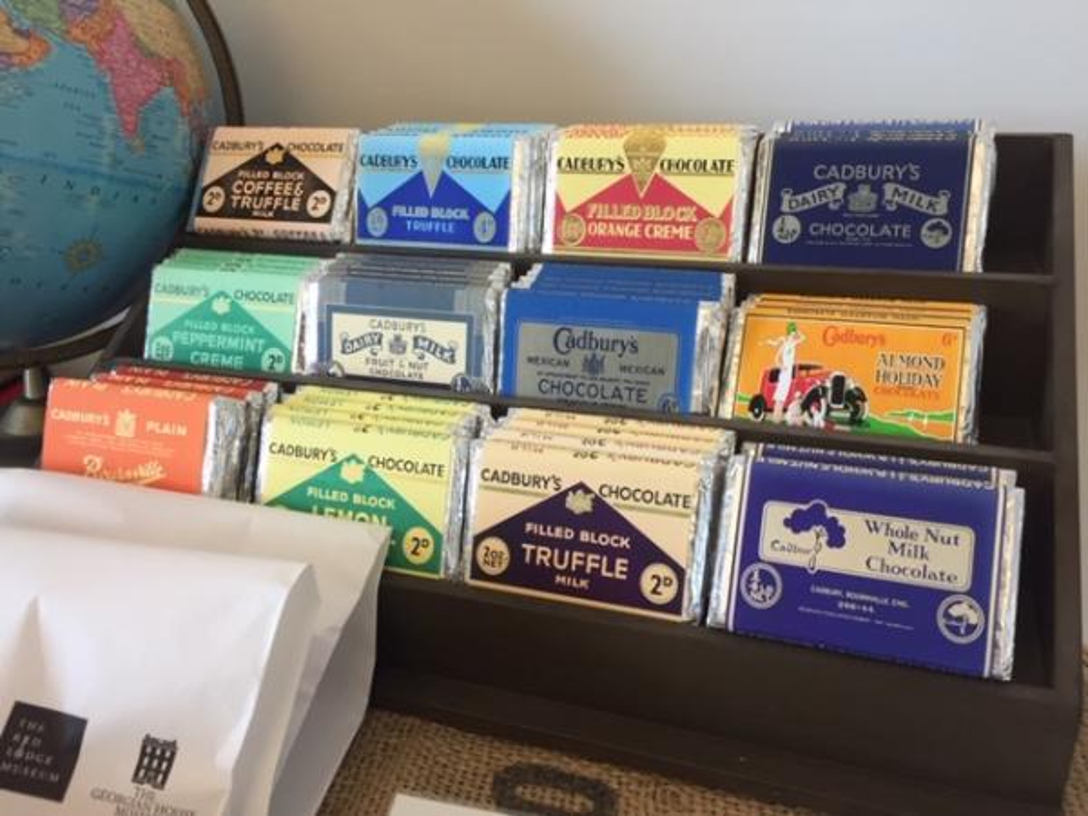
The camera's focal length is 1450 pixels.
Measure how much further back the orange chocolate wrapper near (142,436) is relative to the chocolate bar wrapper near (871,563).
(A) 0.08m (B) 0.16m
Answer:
A
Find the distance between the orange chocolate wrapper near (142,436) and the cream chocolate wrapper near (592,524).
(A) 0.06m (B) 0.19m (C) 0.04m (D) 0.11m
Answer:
B
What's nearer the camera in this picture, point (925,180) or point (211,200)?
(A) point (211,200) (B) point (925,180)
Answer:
B
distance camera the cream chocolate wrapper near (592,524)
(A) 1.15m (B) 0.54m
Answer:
B
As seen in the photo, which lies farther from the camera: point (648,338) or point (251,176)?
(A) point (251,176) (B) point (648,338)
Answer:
A
